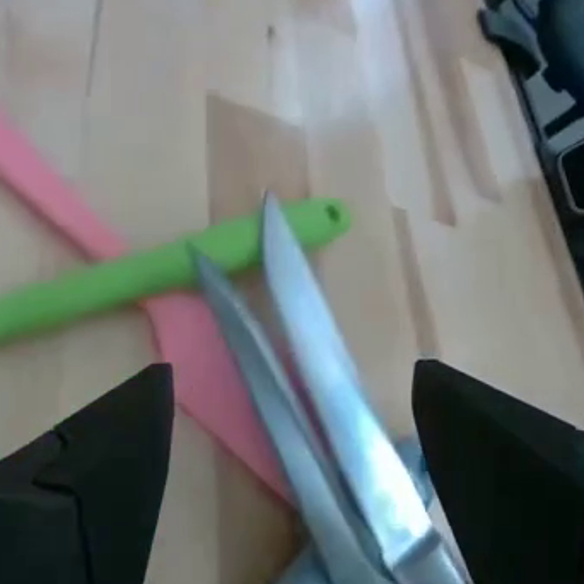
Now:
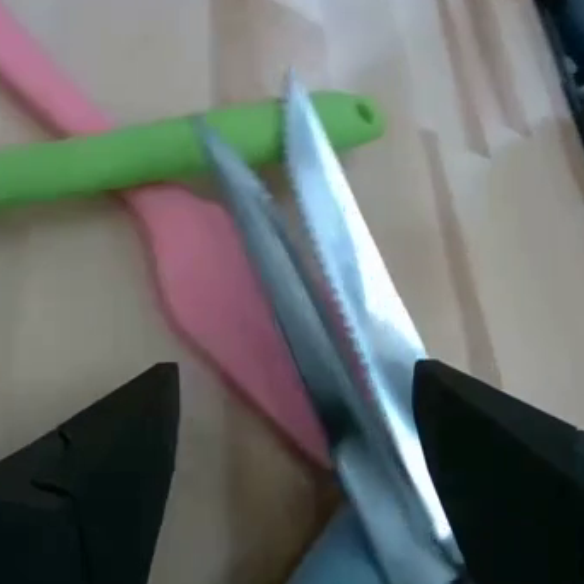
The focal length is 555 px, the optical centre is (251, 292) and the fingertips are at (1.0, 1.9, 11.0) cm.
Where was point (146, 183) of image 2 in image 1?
[154, 294]
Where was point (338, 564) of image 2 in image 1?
out of view
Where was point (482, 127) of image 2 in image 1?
[451, 200]
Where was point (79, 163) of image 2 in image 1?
[103, 285]
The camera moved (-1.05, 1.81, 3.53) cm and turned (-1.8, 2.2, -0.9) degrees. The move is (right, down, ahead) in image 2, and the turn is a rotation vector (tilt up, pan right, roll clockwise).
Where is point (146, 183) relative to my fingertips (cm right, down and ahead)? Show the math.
Match in image 1: (154, 294)
Lens distortion: small
With the camera's turn undone = (154, 294) rotated by (1.8, -2.2, 0.9) degrees = (132, 275)
Shift in y = 275 - 183 = 92 px
Pixels from centre = 275 - 292 = -17 px
Depth = (focal length · move down - pixels from centre · move ahead) / shift = (555 · 1.81 - (-17) · 3.53) / 92 = (1004.55 - (-60.01)) / 92 = 1064.56 / 92 = 11.6 cm
Right of the camera = (x - centre x) · depth / focal length = (146 - 251) · 11.6 / 555 = -2.2 cm
Down from the camera = (y - centre y) · depth / focal length = (183 - 292) · 11.6 / 555 = -2.3 cm
From the fingertips = (right, down, depth) - fingertips = (-2.2, -2.3, 11.6) - (1.0, 1.9, 11.0) = (-3.2, -4.2, 0.6) cm
Would closing now pinch that exact spot? no
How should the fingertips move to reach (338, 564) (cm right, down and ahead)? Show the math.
Match in image 1: out of view, so can't triangulate
Depth ≈ 10.6 cm
Right of the camera = (x - centre x) · depth / focal length = (338 - 251) · 10.6 / 555 = 1.7 cm
Down from the camera = (y - centre y) · depth / focal length = (564 - 292) · 10.6 / 555 = 5.2 cm
From the fingertips = (right, down, depth) - fingertips = (1.7, 5.2, 10.6) - (1.0, 1.9, 11.0) = (0.7, 3.3, -0.4) cm
Would closing now pinch that exact spot? no
